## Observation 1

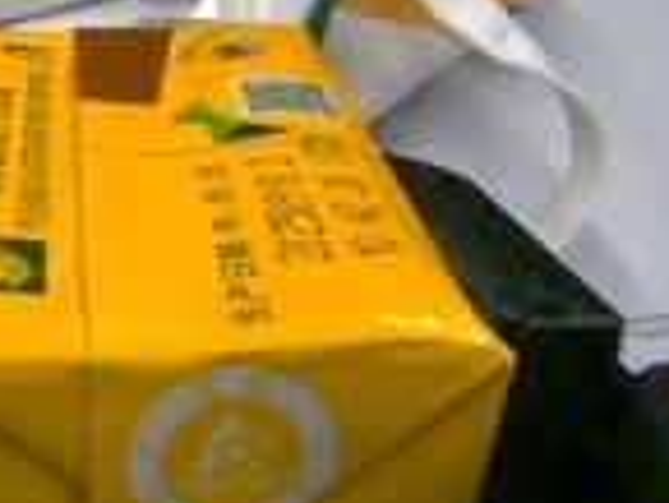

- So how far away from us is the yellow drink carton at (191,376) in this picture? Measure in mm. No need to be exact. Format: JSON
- {"answer_mm": 65}
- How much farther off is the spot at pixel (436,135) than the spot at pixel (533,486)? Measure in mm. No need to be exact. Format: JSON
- {"answer_mm": 273}
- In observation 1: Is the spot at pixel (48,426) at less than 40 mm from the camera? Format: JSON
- {"answer": false}
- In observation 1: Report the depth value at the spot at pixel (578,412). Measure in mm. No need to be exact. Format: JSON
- {"answer_mm": 77}
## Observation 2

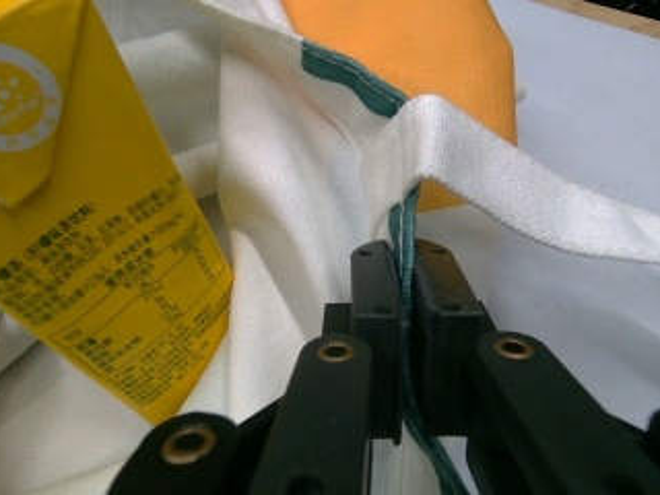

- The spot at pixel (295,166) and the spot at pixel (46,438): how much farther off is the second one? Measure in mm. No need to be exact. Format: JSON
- {"answer_mm": 29}
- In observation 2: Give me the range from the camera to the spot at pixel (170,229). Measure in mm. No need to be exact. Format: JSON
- {"answer_mm": 96}
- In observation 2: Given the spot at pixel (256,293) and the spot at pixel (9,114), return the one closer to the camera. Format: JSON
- {"answer": "spot at pixel (9,114)"}
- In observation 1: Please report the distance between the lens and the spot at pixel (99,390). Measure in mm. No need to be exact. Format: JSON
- {"answer_mm": 63}
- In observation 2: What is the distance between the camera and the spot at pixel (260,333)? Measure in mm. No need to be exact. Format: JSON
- {"answer_mm": 97}
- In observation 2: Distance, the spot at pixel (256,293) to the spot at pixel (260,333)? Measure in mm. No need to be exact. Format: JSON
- {"answer_mm": 10}
